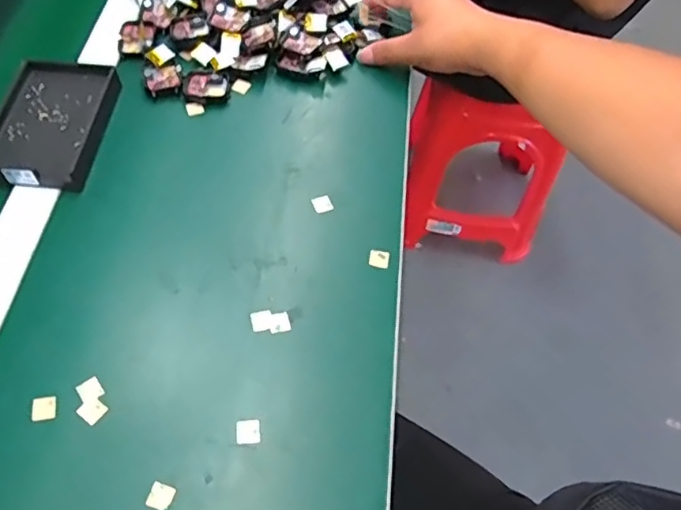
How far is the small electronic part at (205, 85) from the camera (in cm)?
54.7
